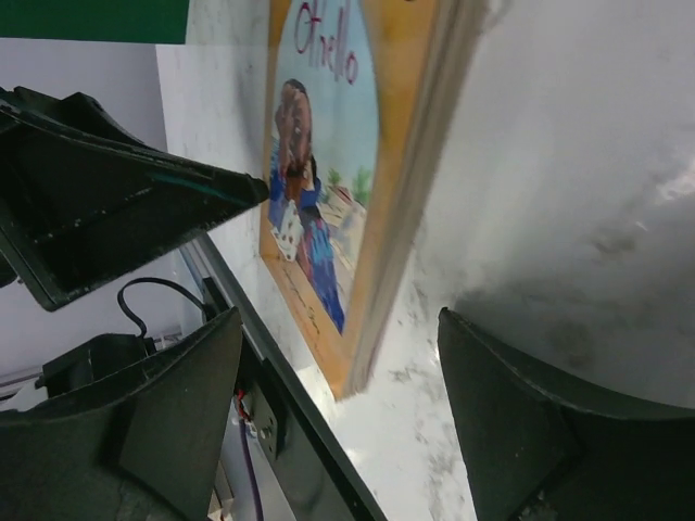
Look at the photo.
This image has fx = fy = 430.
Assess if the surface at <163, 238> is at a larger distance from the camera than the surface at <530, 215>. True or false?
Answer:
true
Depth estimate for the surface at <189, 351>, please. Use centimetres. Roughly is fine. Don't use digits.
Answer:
ten centimetres
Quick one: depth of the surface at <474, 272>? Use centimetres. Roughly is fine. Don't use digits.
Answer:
fourteen centimetres
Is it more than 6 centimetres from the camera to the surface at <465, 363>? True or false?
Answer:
true
